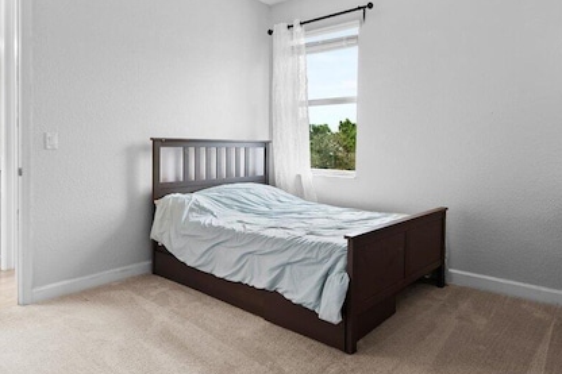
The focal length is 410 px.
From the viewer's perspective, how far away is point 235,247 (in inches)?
104

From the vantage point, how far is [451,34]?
10.2ft

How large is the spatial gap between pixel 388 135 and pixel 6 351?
9.86ft

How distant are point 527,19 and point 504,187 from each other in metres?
1.20

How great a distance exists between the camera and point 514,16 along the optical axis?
9.34 ft

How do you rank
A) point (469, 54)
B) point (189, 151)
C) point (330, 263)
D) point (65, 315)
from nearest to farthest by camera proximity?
point (330, 263) → point (65, 315) → point (469, 54) → point (189, 151)

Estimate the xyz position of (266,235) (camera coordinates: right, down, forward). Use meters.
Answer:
(-0.09, 0.28, 2.50)

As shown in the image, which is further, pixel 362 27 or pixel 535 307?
pixel 362 27

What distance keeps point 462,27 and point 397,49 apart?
1.73ft

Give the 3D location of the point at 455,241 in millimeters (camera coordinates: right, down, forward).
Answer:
(1366, 409, 3254)

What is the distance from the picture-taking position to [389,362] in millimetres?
2094

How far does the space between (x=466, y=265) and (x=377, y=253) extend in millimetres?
1321

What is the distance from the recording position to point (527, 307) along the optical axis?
9.23ft

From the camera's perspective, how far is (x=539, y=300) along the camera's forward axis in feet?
9.53

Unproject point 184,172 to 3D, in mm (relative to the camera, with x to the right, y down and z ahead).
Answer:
(-845, -141, 3551)

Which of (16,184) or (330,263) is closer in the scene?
(330,263)

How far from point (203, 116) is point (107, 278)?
1.60 meters

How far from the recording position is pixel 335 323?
6.96 ft

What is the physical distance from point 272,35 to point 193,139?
156 centimetres

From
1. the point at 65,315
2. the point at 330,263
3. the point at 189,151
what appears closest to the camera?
the point at 330,263

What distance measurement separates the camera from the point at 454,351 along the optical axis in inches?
87.0

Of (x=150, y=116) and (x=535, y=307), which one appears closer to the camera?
(x=535, y=307)

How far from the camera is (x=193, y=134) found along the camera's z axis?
146 inches
